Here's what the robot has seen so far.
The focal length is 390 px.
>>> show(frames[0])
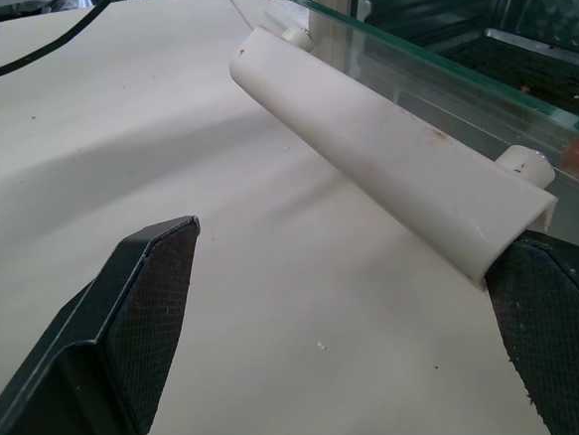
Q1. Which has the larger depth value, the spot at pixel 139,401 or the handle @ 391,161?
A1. I think the handle @ 391,161.

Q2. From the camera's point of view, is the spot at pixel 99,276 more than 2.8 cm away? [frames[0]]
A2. yes

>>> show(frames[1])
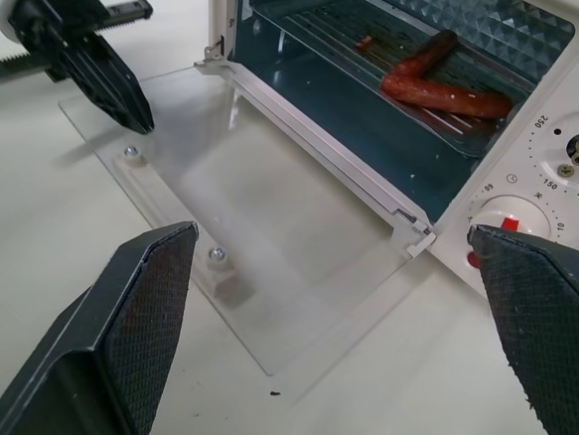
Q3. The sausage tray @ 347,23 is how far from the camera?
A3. Roughly 39.2 cm.

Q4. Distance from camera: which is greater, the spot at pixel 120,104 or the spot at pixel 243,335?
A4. The spot at pixel 120,104.

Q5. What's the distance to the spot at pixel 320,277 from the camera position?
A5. 28.1 cm, roughly.

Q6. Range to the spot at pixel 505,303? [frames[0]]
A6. Roughly 8.4 cm from the viewpoint.

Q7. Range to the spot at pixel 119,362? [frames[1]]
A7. Close to 6.2 cm.

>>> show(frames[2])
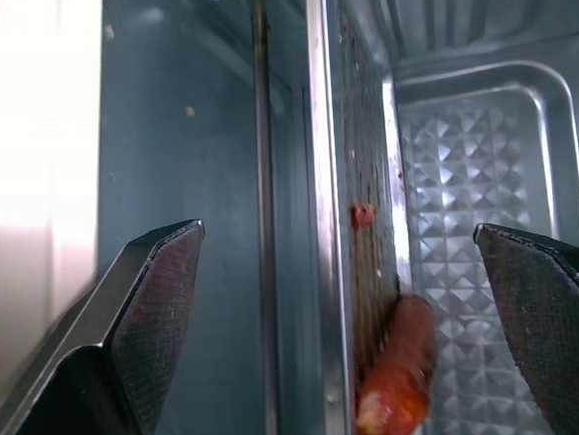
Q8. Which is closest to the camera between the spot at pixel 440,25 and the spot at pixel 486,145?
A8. The nearer one is the spot at pixel 440,25.

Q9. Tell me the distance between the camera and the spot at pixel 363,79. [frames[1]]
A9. About 33.2 cm from the camera.

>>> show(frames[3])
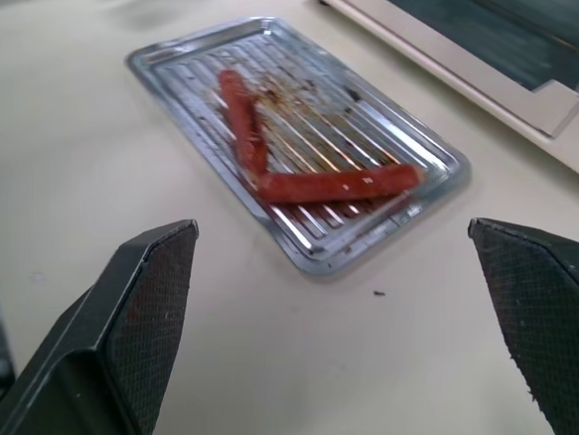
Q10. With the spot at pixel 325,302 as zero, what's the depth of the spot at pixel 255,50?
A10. Around 13.9 cm deeper.

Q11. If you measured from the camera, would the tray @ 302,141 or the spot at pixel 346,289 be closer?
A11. Pretty sure it's the spot at pixel 346,289.

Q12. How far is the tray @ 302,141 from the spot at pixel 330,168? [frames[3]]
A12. Somewhere around 3.1 cm.

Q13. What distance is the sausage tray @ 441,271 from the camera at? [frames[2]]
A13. Roughly 23.2 cm from the viewpoint.

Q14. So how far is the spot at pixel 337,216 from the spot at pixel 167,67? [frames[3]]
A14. Around 19.3 cm.

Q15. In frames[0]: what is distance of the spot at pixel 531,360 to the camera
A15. Around 7.6 cm.

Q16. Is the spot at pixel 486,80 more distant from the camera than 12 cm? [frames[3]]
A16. yes

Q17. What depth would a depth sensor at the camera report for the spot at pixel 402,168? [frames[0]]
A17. Roughly 9.6 cm from the viewpoint.

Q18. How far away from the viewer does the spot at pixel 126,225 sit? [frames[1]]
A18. I'd estimate 28.0 cm.

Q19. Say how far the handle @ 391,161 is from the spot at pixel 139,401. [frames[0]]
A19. The distance is about 7.5 cm.

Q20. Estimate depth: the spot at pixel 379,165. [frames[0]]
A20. 9.9 cm from the camera.

